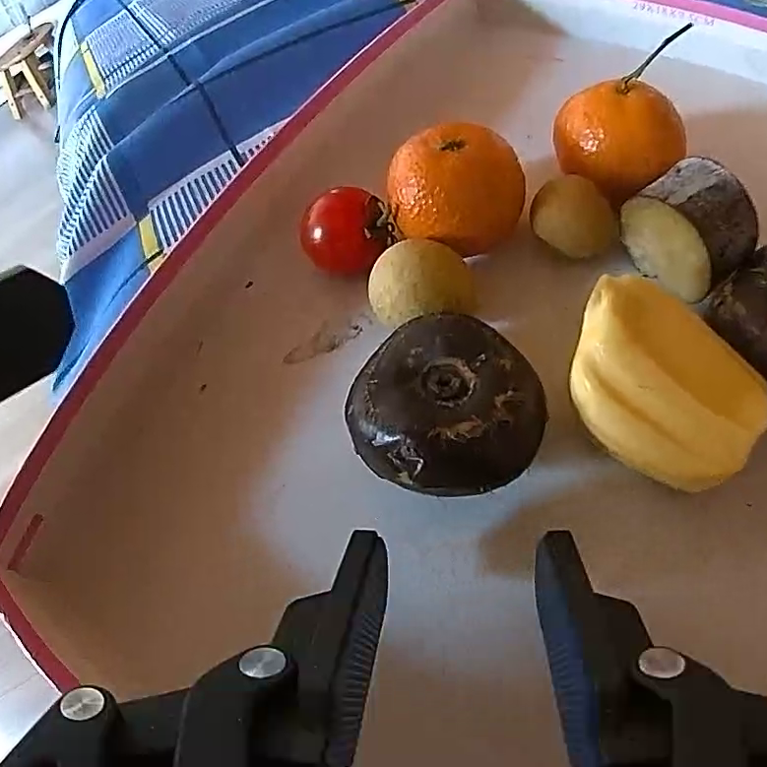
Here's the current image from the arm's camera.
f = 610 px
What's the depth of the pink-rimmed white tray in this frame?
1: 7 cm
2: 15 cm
2: 15 cm

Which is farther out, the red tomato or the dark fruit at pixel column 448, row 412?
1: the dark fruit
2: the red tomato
2: the red tomato

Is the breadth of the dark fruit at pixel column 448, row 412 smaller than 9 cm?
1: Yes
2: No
1: Yes

